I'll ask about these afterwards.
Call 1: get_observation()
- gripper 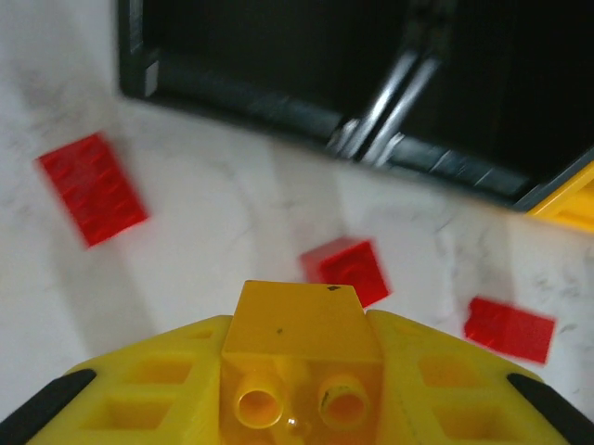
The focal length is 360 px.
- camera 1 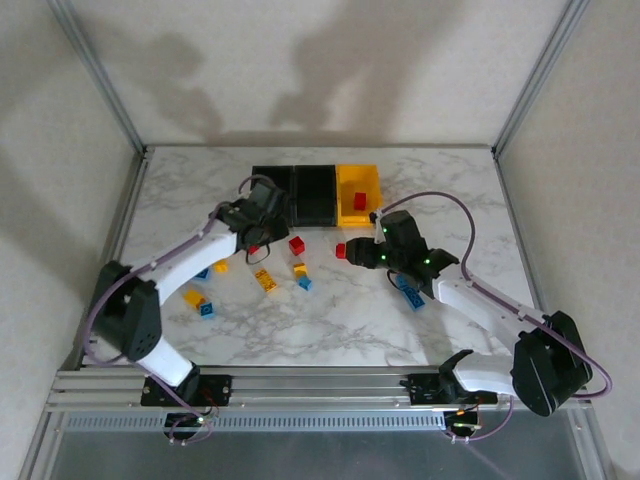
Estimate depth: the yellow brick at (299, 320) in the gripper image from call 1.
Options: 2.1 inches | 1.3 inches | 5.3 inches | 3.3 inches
3.3 inches
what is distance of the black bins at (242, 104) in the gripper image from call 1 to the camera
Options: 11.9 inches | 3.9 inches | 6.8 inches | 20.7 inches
6.8 inches
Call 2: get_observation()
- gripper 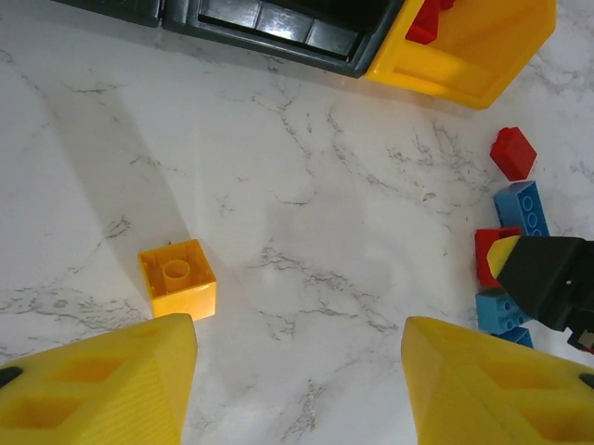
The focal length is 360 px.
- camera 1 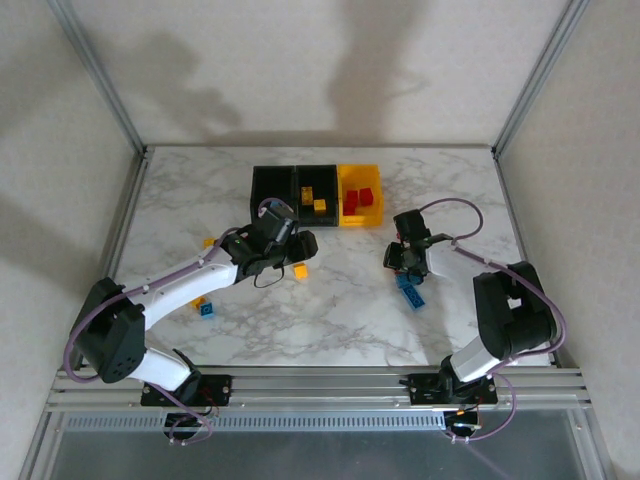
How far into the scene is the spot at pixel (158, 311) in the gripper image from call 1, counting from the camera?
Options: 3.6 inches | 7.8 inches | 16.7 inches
7.8 inches
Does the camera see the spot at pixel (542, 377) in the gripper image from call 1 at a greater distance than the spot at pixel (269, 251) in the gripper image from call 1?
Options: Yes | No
Yes
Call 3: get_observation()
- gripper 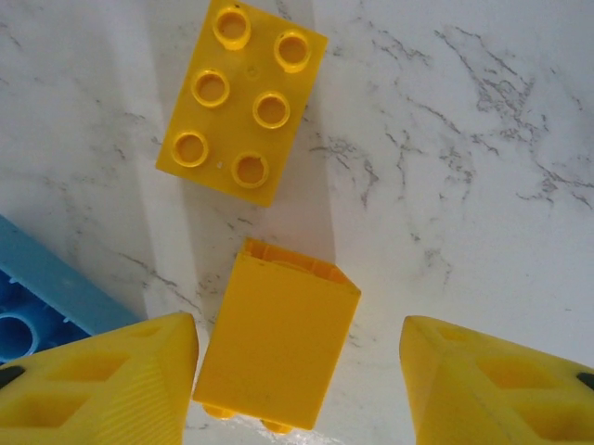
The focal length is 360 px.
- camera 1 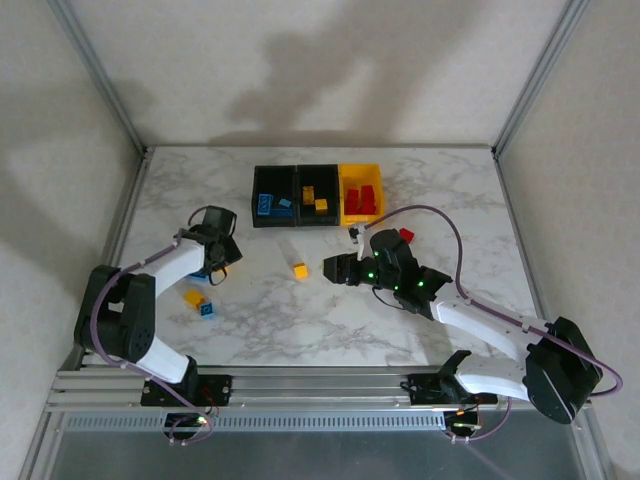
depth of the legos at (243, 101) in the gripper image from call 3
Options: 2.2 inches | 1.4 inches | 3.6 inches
3.6 inches
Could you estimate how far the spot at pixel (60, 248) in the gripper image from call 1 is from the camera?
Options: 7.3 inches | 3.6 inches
7.3 inches
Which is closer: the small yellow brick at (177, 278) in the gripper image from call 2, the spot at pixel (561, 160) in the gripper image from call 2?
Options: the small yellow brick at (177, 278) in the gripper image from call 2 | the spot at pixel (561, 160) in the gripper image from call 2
the small yellow brick at (177, 278) in the gripper image from call 2
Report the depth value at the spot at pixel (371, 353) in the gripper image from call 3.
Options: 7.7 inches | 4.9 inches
4.9 inches
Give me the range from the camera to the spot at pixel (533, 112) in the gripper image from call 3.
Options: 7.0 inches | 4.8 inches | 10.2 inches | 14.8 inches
4.8 inches
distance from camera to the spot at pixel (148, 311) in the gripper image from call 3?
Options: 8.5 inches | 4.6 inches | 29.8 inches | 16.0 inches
4.6 inches
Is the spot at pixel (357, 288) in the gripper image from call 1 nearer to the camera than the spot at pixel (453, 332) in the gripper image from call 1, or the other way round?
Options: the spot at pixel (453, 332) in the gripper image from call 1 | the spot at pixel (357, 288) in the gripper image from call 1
the spot at pixel (357, 288) in the gripper image from call 1
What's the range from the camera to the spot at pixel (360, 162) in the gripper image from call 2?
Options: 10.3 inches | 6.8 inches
10.3 inches
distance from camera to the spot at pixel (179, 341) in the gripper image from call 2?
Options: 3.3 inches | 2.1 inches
3.3 inches
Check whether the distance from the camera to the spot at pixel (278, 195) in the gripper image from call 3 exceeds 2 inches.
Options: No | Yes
Yes
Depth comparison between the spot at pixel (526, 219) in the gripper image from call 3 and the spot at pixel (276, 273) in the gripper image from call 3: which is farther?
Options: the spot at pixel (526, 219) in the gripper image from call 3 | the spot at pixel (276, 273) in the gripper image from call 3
the spot at pixel (526, 219) in the gripper image from call 3
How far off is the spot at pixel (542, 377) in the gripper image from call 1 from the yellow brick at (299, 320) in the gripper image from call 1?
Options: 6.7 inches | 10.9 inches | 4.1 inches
10.9 inches
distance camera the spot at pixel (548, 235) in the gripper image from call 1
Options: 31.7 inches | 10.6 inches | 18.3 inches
10.6 inches
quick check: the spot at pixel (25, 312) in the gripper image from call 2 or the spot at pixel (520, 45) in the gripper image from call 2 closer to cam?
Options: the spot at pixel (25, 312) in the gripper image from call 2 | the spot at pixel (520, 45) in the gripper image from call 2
the spot at pixel (25, 312) in the gripper image from call 2
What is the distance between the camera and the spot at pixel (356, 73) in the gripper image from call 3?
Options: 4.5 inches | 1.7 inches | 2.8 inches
4.5 inches
